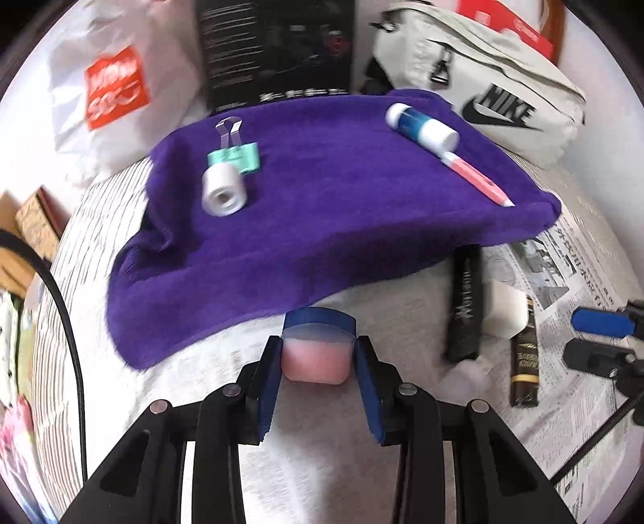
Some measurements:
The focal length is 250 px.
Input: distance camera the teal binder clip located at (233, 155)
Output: The depth is 18.8 cm.
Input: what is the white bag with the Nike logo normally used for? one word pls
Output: carrying
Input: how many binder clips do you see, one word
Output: one
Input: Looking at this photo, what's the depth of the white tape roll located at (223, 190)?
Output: Roughly 15.3 cm.
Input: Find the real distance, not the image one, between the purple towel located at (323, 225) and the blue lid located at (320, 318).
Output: They're about 7.5 cm apart.
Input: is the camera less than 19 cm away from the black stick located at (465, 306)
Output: yes
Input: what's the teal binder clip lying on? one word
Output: towel
